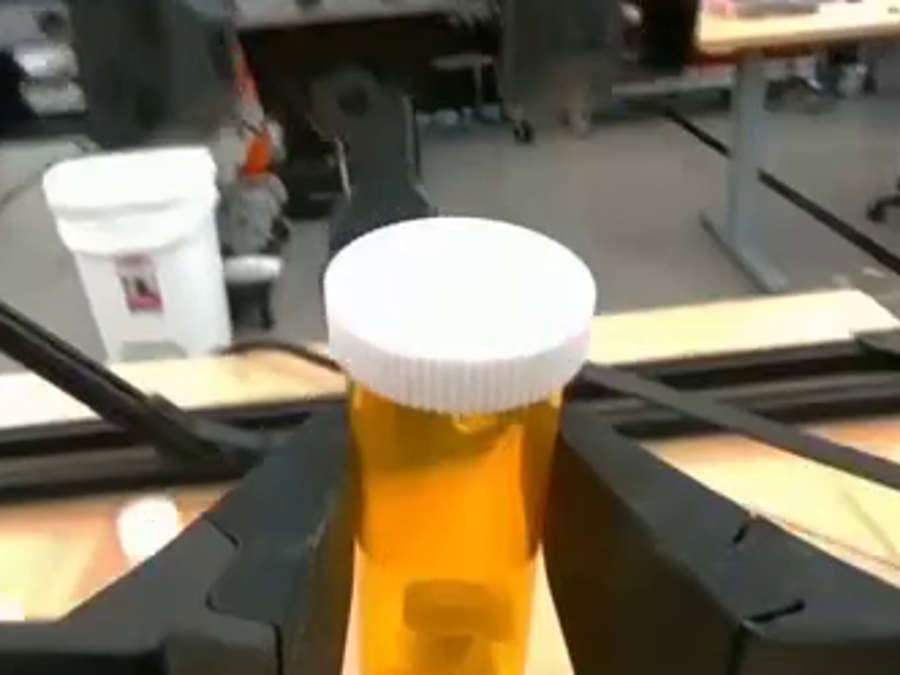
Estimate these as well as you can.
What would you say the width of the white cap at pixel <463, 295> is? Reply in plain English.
The breadth of the white cap at pixel <463, 295> is about 0.025 m.

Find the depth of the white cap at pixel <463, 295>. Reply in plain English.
The camera sees the white cap at pixel <463, 295> at a depth of 0.085 m.

